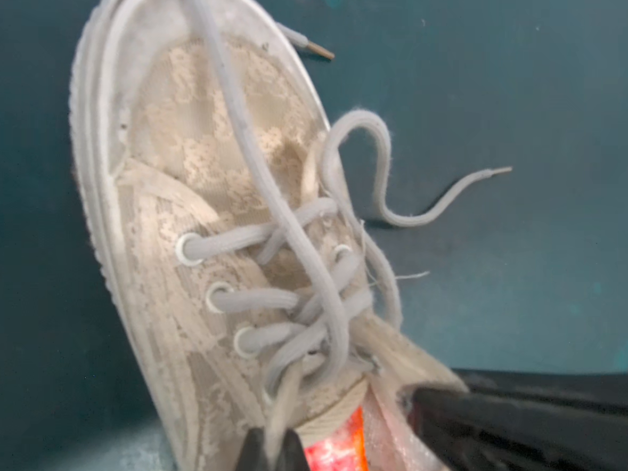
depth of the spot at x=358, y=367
12.4 cm

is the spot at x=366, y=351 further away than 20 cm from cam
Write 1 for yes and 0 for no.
0

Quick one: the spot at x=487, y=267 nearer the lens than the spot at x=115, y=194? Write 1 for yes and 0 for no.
0

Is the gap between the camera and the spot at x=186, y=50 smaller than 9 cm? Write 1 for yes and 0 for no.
0

